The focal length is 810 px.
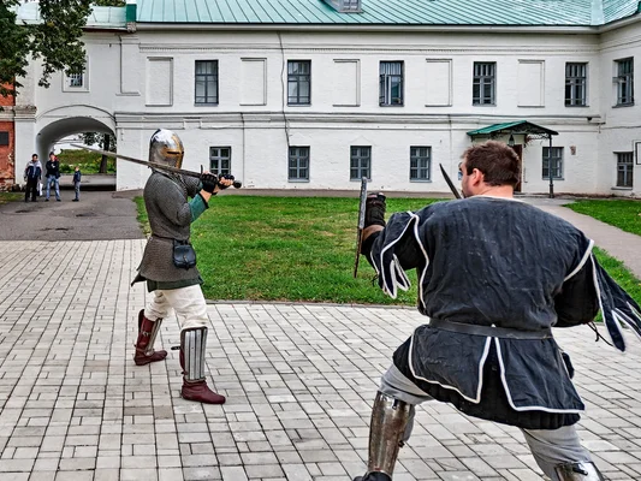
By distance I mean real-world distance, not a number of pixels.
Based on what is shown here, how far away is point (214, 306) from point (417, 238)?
7221 mm

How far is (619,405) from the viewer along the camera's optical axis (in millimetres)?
6322

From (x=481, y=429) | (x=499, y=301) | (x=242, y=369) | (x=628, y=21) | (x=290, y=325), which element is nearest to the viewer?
(x=499, y=301)

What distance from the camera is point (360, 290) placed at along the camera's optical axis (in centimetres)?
1167

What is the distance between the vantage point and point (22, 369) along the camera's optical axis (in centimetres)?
711

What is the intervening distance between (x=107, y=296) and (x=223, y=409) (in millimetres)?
5761

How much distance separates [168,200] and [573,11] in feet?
119

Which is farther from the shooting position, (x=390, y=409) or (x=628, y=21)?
(x=628, y=21)

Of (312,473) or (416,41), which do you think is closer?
(312,473)

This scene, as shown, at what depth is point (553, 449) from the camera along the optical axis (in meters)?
3.57

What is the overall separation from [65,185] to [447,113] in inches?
778

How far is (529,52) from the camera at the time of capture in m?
36.9

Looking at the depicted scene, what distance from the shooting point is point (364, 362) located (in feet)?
25.0

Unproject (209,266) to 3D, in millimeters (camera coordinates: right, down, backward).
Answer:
(-1846, 431, -13590)

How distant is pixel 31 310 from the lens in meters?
10.0

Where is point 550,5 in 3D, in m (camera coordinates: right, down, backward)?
(11.08, -11.34, -39.34)

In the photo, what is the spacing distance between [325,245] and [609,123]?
960 inches

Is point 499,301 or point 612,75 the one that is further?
point 612,75

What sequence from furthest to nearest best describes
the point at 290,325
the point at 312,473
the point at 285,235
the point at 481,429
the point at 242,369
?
1. the point at 285,235
2. the point at 290,325
3. the point at 242,369
4. the point at 481,429
5. the point at 312,473

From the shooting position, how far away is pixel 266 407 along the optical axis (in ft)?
20.1

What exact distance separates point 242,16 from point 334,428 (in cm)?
3337

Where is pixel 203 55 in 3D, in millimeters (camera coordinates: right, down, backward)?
(-5211, -8246, -36395)

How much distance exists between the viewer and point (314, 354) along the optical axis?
7945 millimetres
